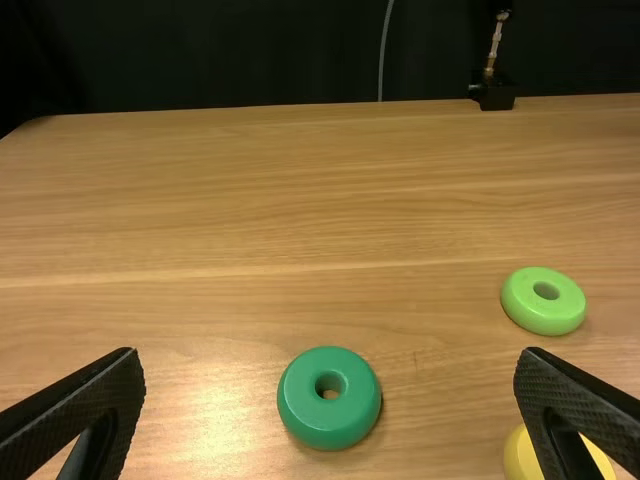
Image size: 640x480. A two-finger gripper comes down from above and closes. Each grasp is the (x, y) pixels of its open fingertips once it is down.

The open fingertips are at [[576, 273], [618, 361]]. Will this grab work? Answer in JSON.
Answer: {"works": false, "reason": "misses"}

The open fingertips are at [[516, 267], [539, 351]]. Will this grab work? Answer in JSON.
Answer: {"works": true}

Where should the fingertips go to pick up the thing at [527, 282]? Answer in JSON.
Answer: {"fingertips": [[486, 283], [596, 333]]}

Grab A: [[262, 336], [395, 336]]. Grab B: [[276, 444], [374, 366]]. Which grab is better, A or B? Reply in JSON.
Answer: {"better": "B", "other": "misses"}

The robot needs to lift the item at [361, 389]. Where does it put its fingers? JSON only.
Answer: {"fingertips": [[260, 405], [396, 401]]}

